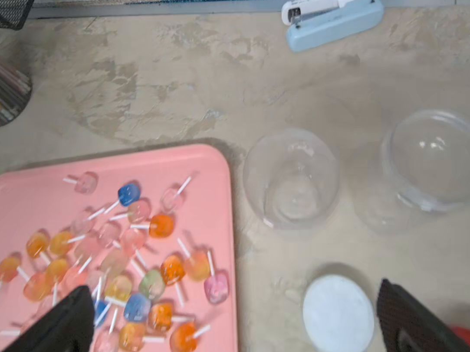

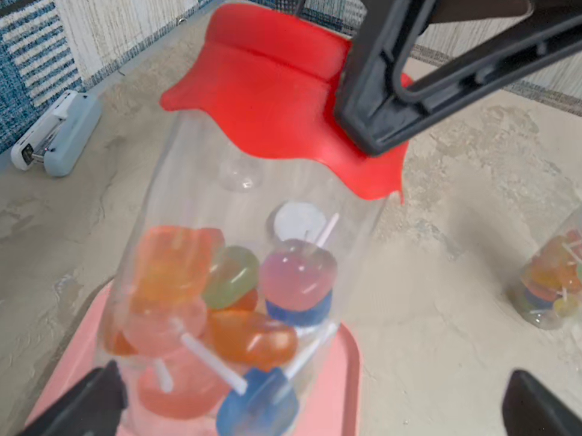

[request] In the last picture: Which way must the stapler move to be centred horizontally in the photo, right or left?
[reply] Right.
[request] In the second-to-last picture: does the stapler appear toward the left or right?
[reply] Right.
